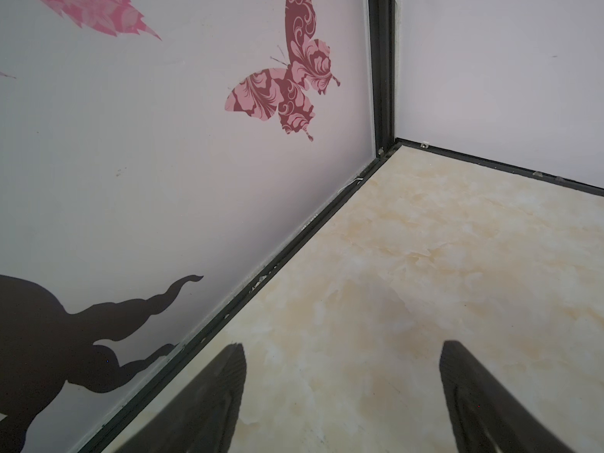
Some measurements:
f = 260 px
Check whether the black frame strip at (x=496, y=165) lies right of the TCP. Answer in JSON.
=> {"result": true}
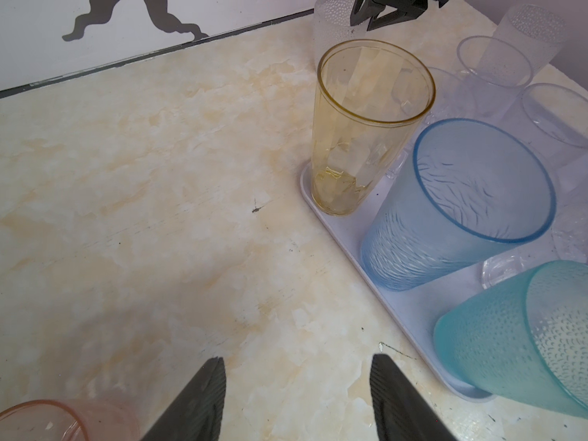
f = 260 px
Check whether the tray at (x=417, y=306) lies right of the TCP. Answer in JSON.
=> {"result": true}
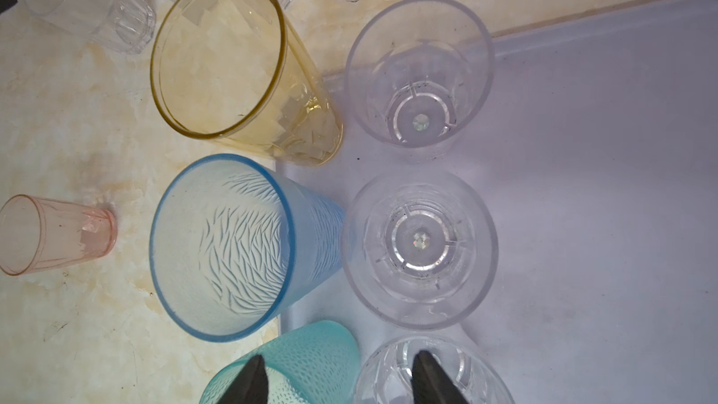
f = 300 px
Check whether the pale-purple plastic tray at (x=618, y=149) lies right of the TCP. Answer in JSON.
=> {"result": true}
